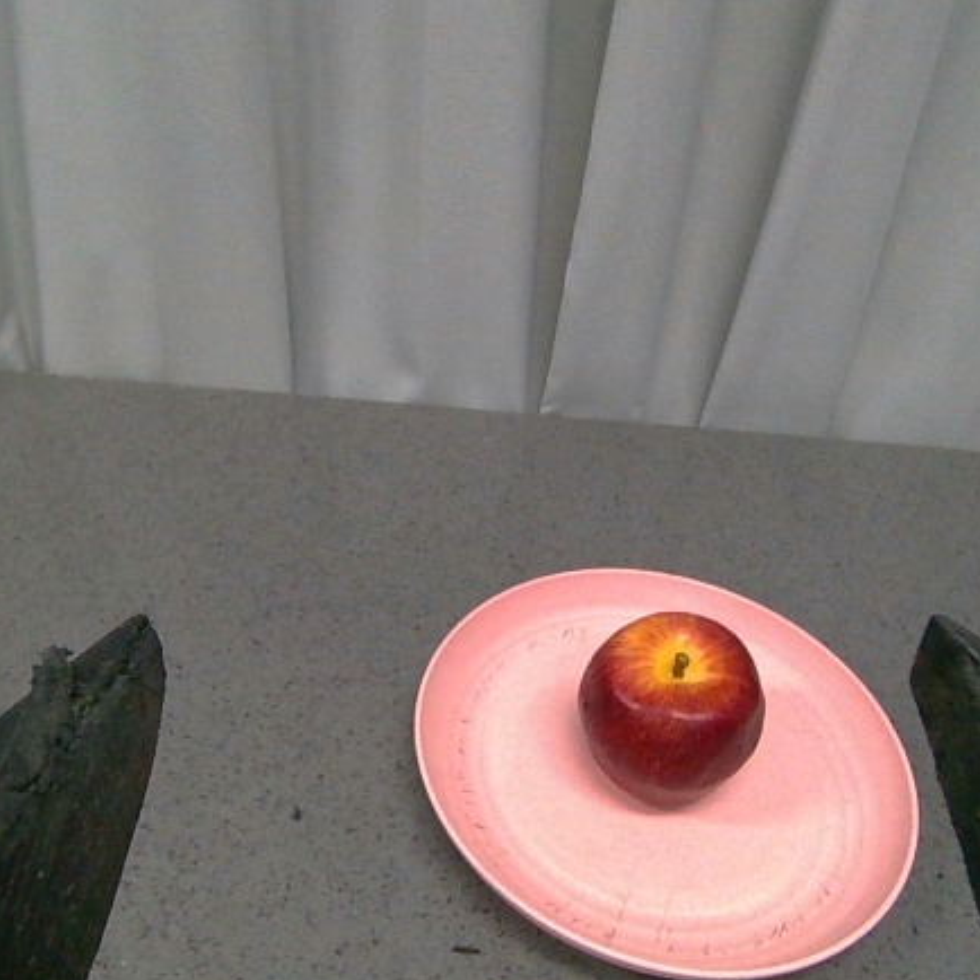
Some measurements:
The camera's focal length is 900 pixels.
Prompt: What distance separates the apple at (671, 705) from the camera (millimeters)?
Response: 374 mm

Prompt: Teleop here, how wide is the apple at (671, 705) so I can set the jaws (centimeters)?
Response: 8.1 cm

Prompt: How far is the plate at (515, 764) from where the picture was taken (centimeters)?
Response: 42.6 cm

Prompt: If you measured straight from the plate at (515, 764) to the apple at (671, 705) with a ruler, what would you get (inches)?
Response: 3.5 in

